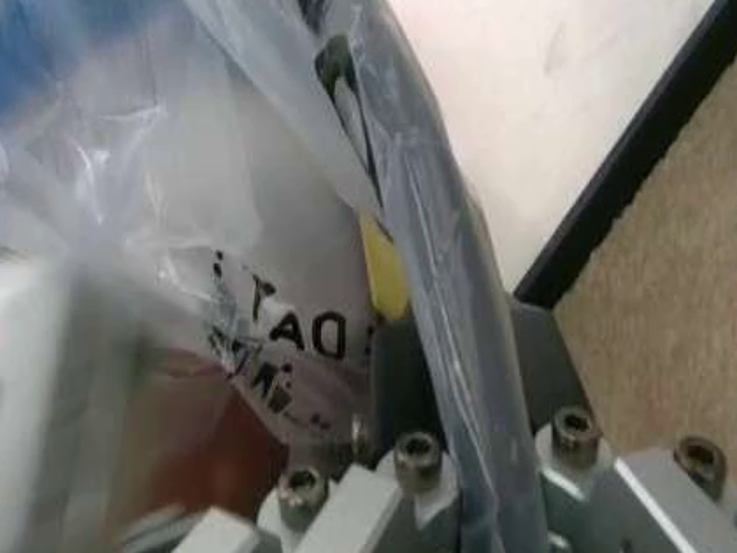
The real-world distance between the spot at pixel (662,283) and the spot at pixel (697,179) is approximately 82 mm.
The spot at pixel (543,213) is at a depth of 520 mm.
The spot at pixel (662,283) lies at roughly 491 mm from the camera.
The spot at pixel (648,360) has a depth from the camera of 471 mm.
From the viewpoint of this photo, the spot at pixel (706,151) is 508 mm away.
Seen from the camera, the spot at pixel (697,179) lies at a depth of 504 mm.
